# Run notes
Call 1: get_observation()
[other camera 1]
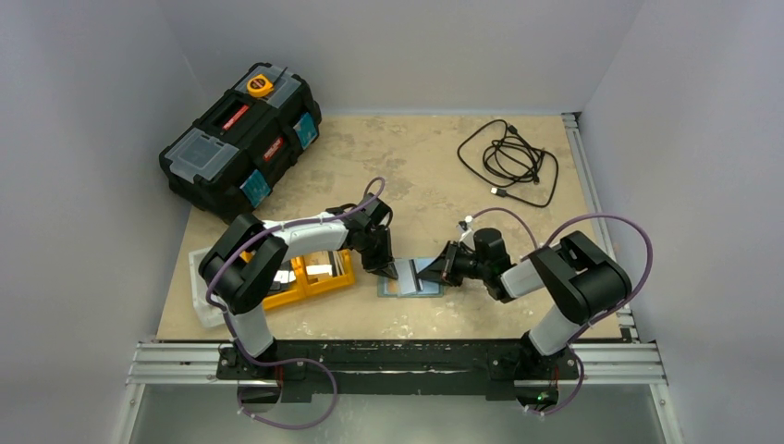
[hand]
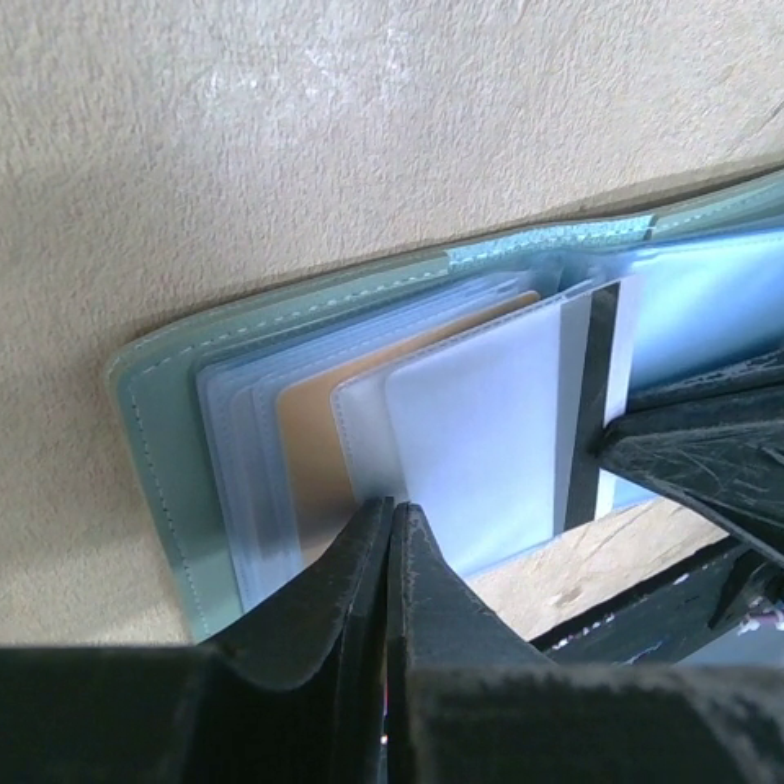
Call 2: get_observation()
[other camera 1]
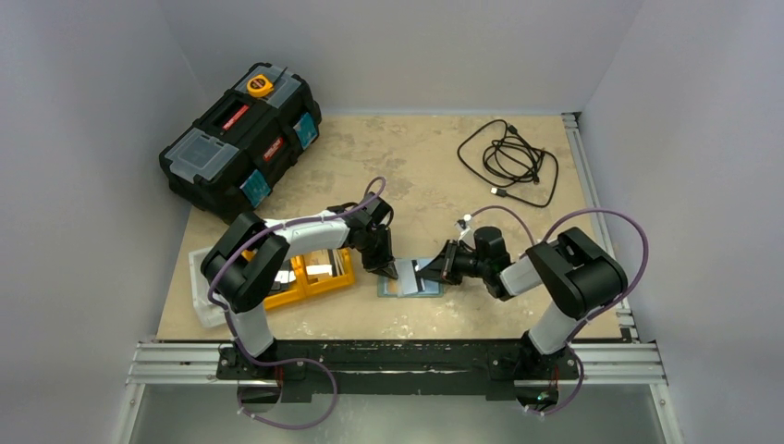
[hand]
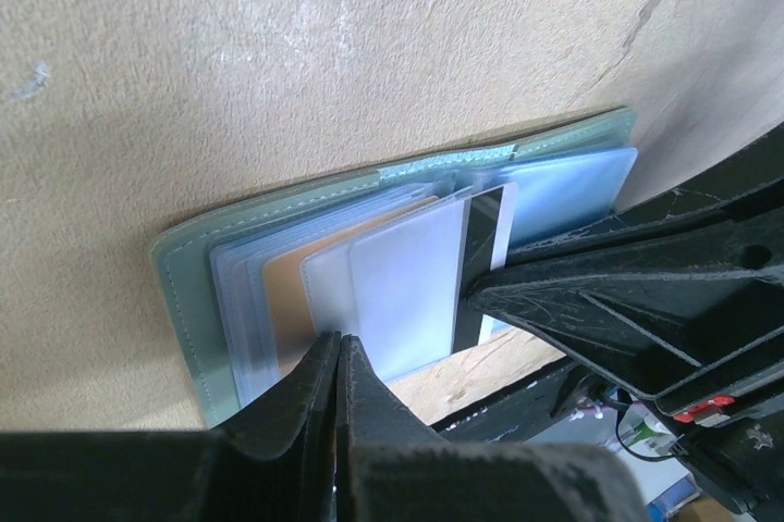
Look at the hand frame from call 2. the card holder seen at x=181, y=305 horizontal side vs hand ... Left
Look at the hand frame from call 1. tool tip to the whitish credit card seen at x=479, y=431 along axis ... 1.3 cm
